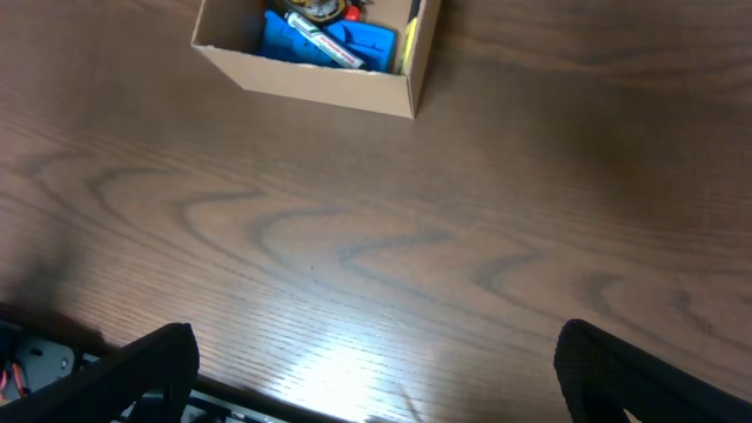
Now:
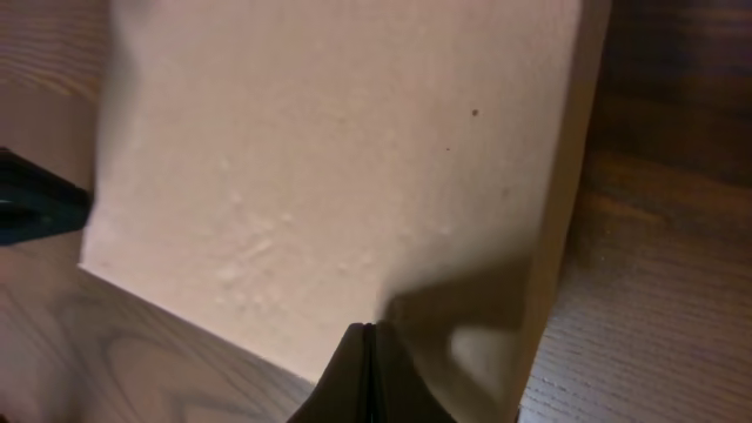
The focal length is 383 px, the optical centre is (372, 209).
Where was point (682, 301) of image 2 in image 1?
[467, 89]
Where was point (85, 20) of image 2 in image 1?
out of view
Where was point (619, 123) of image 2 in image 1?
[444, 21]
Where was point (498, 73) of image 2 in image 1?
out of view
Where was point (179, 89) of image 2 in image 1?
out of view
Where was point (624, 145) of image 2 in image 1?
[446, 30]
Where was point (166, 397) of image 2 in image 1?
[167, 206]
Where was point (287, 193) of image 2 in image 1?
out of view
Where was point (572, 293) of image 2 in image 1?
[427, 91]
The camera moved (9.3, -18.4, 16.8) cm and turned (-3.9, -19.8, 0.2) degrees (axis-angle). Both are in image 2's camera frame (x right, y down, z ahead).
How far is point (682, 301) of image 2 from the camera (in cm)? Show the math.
In image 1: (467, 89)
Lens distortion: small
Without the rotation = (467, 89) rotated by (3.9, 19.8, -0.2) degrees = (632, 35)
Shift in y = 35 - 301 = -266 px
Pixels from centre = 35 - 209 = -174 px
Depth = (focal length * move down - pixels from centre * move ahead) / shift = (383 * (-18.4) - (-174) * 16.8) / (-266) = (-7047.2 - (-2923.2)) / (-266) = -4124 / (-266) = 15.5 cm
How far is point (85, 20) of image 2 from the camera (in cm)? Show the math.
In image 1: out of view, so can't triangulate
Depth by eye ~ 38.2 cm
